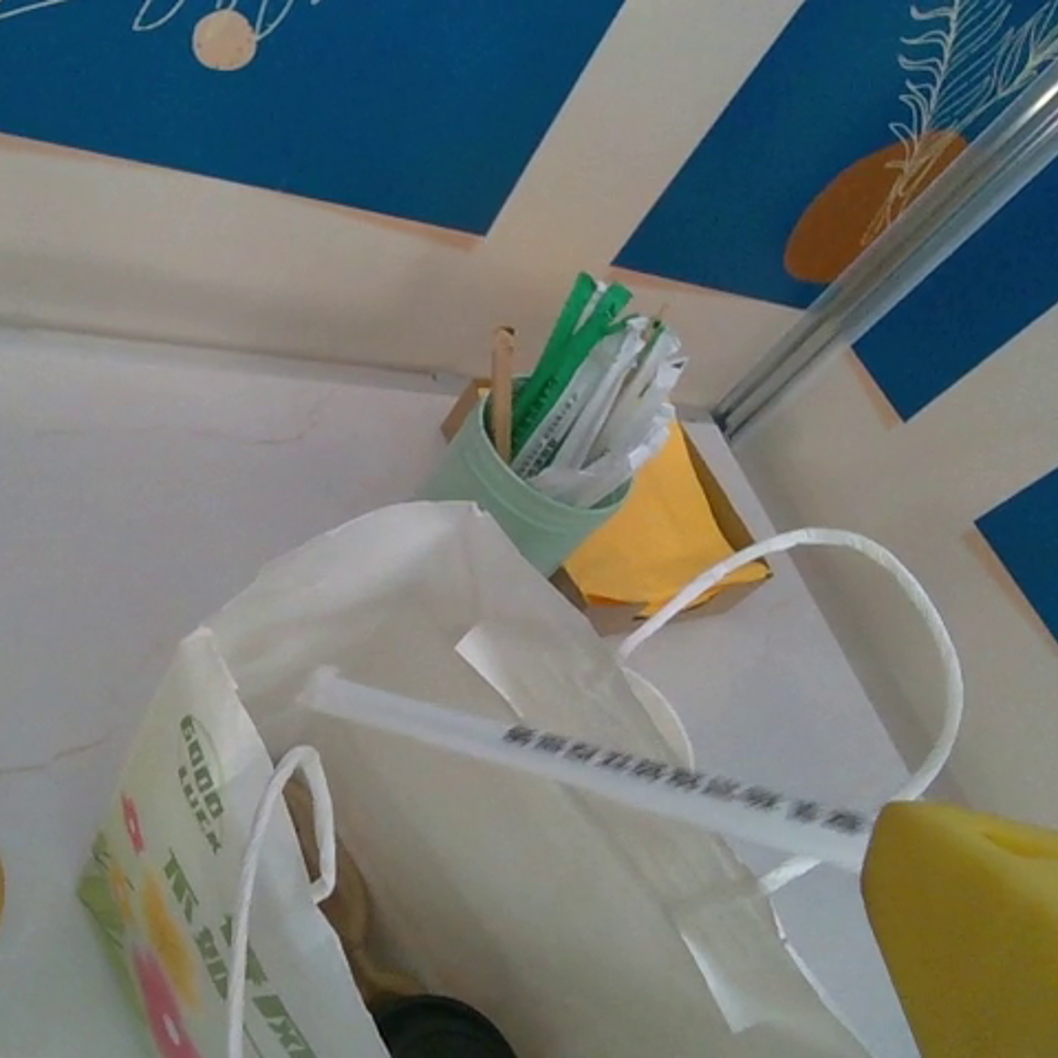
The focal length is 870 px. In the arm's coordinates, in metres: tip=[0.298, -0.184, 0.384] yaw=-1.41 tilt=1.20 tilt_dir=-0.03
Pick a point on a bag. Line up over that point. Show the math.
Bag: at (543, 904)
Spot straight below the gripper: below the picture
Gap right in the picture ~ 0.148 m
Gap up in the picture ~ 0.071 m
Picture right, in the arm's axes = (cos(yaw), sin(yaw)) = (cos(-1.41), sin(-1.41)) = (0.160, -0.987)
Picture up, in the arm's axes = (-sin(yaw), cos(yaw)) = (0.987, 0.160)
Move = gap right * picture right + gap up * picture up = 0.148 * (0.160, -0.987) + 0.071 * (0.987, 0.160) = (0.094, -0.135) m
Goal = tip + move = (0.298, -0.184) + (0.094, -0.135) = (0.392, -0.319) m
Distance to move = sqrt(0.094**2 + (-0.135)**2) = 0.165 m
Already lined up (within 0.02 m)? 0.165 >= 0.02, so no
